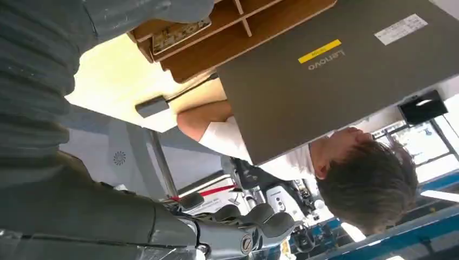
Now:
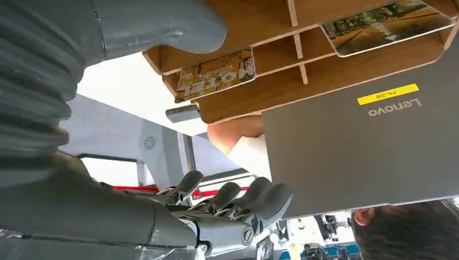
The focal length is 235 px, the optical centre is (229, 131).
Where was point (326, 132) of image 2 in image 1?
[279, 90]
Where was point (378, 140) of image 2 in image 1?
[319, 86]
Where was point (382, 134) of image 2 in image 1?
[321, 81]
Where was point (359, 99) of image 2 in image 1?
[300, 59]
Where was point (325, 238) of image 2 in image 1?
[306, 214]
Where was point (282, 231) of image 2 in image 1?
hidden
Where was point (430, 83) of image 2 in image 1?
[347, 36]
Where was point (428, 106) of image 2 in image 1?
[349, 53]
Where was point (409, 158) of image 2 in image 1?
[343, 94]
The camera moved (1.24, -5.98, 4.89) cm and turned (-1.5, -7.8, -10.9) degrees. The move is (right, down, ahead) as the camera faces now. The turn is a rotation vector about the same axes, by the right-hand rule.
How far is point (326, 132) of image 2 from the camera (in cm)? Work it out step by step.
In image 1: (279, 90)
Lens distortion: small
Corrected for the turn = (279, 90) rotated by (1.5, 7.8, 10.9) degrees = (322, 96)
Shift in y = 96 - 132 = -36 px
Pixels from centre = 96 - 131 = -35 px
Depth = (focal length * move down - pixels from centre * move ahead) / shift = (235 * (-5.98) - (-35) * 4.89) / (-36) = (-1405.3 - (-171.15)) / (-36) = -1234.15 / (-36) = 34.3 cm
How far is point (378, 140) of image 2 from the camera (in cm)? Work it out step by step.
In image 1: (319, 86)
Lens distortion: small
Corrected for the turn = (319, 86) rotated by (1.5, 7.8, 10.9) degrees = (367, 99)
Shift in y = 99 - 140 = -41 px
Pixels from centre = 99 - 131 = -32 px
Depth = (focal length * move down - pixels from centre * move ahead) / shift = (235 * (-5.98) - (-32) * 4.89) / (-41) = (-1405.3 - (-156.48)) / (-41) = -1248.82 / (-41) = 30.5 cm
